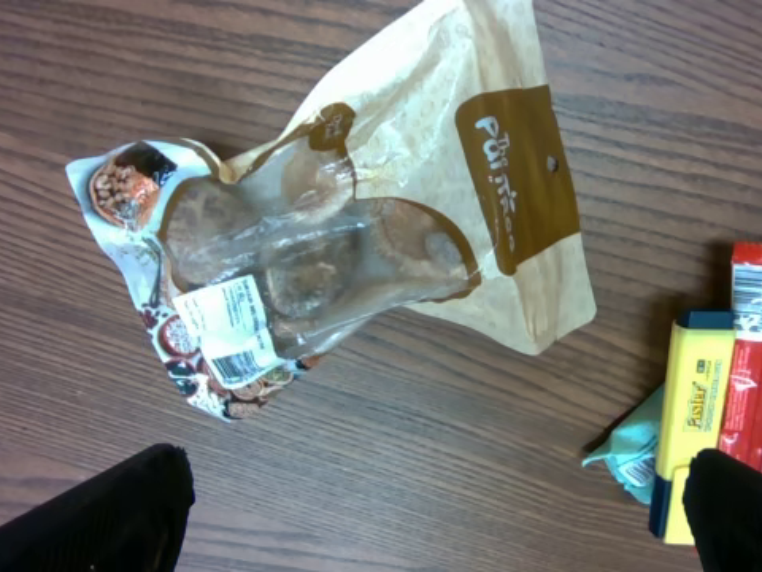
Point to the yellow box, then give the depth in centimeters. (697,415), 22.7 centimetres
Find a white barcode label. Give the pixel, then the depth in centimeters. (224,318), 22.2 centimetres
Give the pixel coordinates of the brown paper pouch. (492,207)
